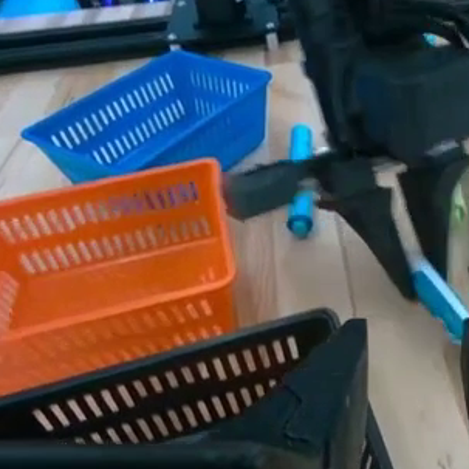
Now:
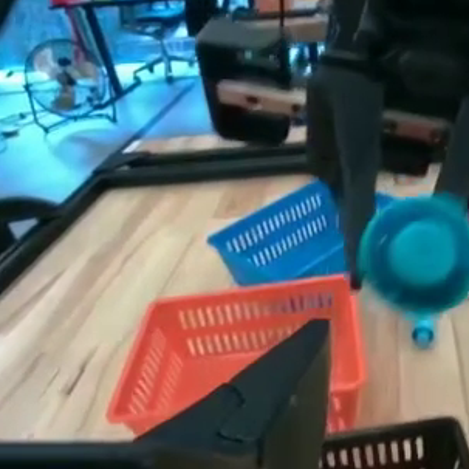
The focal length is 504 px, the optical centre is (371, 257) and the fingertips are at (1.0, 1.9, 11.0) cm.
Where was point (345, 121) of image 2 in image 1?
out of view
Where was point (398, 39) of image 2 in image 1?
out of view
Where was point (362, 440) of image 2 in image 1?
[225, 348]
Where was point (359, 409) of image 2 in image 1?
[232, 308]
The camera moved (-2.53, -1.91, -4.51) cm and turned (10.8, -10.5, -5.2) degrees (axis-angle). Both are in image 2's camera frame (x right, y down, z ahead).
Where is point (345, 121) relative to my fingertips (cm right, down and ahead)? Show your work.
Same point in image 1: out of view, so can't triangulate
Depth by eye: about 18.8 cm
Right of the camera = (x - centre x) * depth / focal length = (345 - 371) * 18.8 / 504 = -1.0 cm
Down from the camera = (y - centre y) * depth / focal length = (121 - 257) * 18.8 / 504 = -5.1 cm
Offset = (right, down, depth) - fingertips = (-1.0, -5.1, 18.8) - (1.0, 1.9, 11.0) = (-2.0, -7.0, 7.8) cm
Would closing now pinch that exact spot? no
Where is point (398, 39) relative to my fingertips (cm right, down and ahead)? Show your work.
Same point in image 1: out of view, so can't triangulate
Depth by eye: about 20.1 cm
Right of the camera = (x - centre x) * depth / focal length = (398 - 371) * 20.1 / 504 = 1.1 cm
Down from the camera = (y - centre y) * depth / focal length = (39 - 257) * 20.1 / 504 = -8.7 cm
Offset = (right, down, depth) - fingertips = (1.1, -8.7, 20.1) - (1.0, 1.9, 11.0) = (0.1, -10.6, 9.1) cm
Would closing now pinch that exact spot? no
